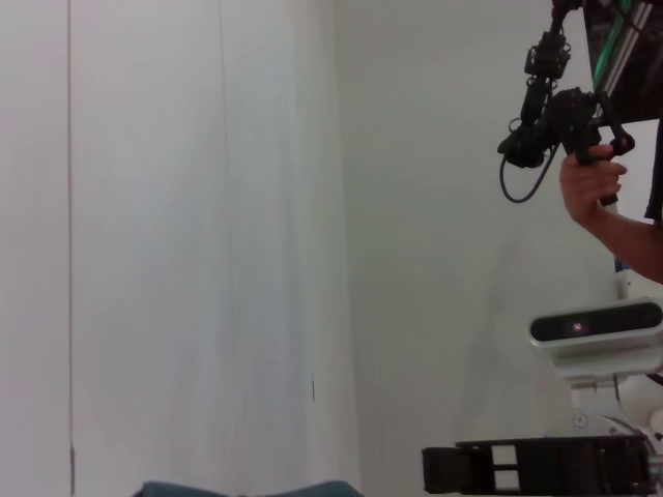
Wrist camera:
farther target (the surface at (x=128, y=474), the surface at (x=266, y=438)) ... surface at (x=266, y=438)
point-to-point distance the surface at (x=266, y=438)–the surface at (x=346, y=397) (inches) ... 18.9
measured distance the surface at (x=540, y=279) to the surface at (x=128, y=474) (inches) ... 43.0
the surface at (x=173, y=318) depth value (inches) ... 30.8
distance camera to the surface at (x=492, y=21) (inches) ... 62.0
